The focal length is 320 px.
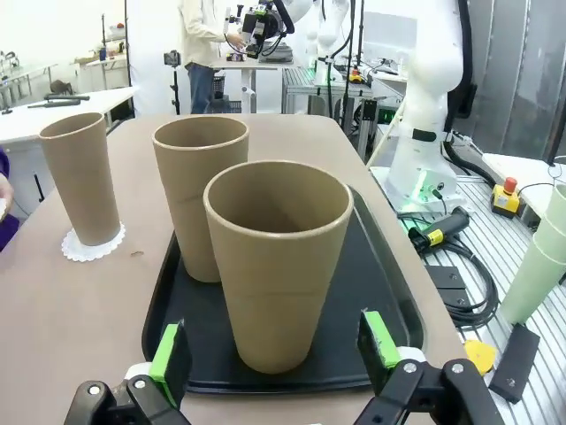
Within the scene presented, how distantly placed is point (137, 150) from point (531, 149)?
3.418 m

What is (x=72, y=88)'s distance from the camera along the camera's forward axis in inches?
148.47

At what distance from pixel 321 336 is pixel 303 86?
1.945 metres

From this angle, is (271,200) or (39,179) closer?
(271,200)

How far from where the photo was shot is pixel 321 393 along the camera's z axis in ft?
0.770

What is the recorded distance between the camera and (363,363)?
25.4cm

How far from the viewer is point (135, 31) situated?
256.3 cm

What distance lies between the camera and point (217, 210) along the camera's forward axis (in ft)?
0.667

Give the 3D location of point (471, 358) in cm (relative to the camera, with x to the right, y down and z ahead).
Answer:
(28.6, 20.4, 38.1)

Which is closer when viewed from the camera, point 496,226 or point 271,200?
point 271,200

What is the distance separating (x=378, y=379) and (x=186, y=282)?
26.3 centimetres

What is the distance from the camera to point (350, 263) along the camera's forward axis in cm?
36.6

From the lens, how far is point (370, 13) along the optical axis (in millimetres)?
1849

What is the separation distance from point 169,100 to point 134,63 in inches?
21.50

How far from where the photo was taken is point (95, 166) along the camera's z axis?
0.322 m

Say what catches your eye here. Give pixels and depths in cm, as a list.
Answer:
- white scalloped coaster (94, 251): 36.6 cm

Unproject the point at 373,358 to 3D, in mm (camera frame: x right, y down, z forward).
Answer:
(38, 55, 115)

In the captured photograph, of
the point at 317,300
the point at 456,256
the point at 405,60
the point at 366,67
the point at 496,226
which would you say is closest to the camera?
the point at 317,300
